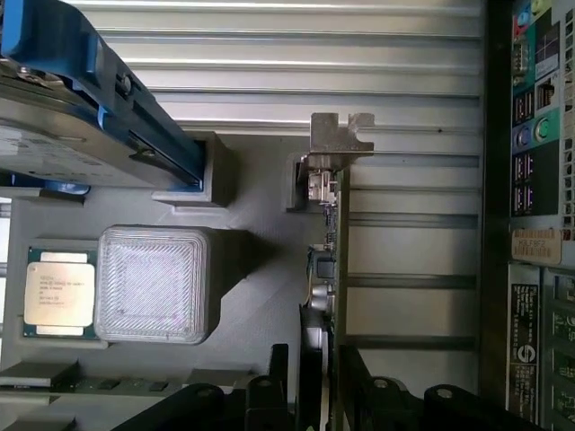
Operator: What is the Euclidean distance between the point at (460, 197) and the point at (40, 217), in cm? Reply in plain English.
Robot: Approximately 27.5 cm.
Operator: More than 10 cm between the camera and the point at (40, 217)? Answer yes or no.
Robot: Yes.
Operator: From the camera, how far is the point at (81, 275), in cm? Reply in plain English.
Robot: About 21.2 cm from the camera.
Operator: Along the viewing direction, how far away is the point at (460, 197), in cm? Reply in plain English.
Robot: I'd estimate 23.1 cm.
